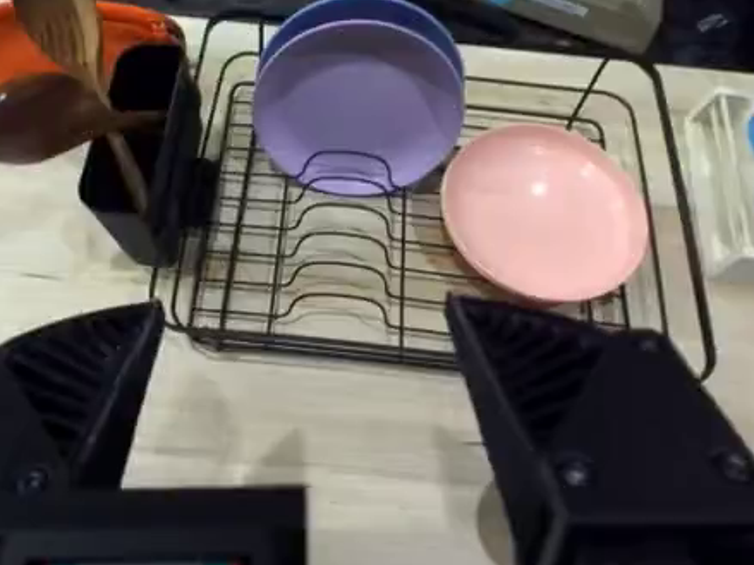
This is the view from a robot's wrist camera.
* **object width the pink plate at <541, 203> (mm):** 172
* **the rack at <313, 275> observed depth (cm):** 55.5
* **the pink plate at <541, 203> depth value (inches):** 22.2
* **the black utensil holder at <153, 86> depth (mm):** 531
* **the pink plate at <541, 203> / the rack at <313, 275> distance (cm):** 21.6
